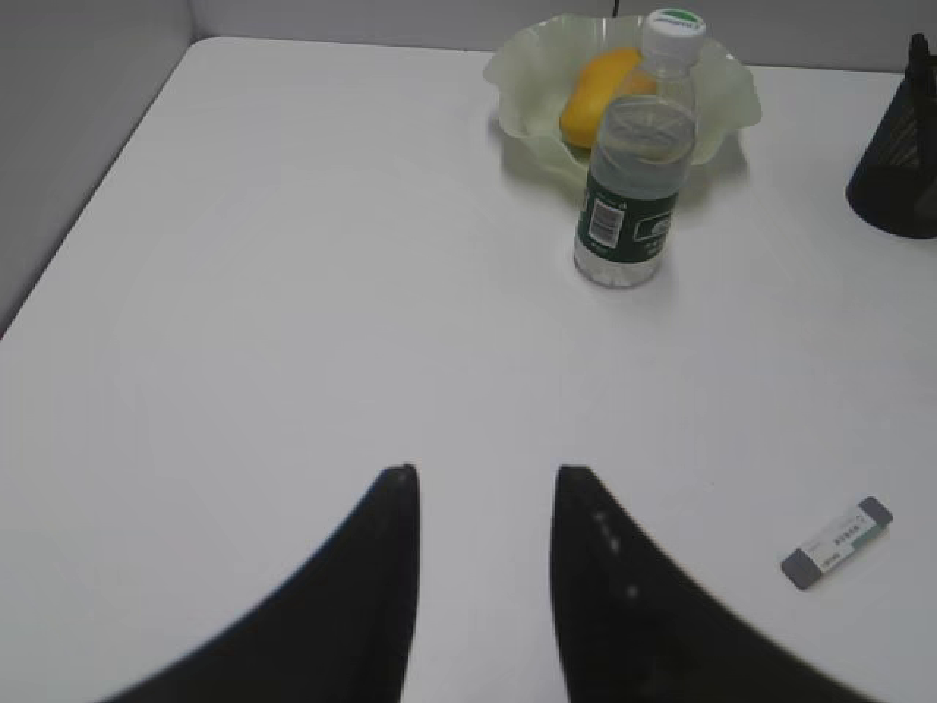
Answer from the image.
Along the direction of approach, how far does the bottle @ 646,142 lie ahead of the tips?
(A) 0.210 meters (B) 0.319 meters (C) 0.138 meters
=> (B) 0.319 meters
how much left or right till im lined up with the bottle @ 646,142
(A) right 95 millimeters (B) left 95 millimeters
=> (A) right 95 millimeters
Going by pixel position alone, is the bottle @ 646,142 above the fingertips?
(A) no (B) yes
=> (B) yes
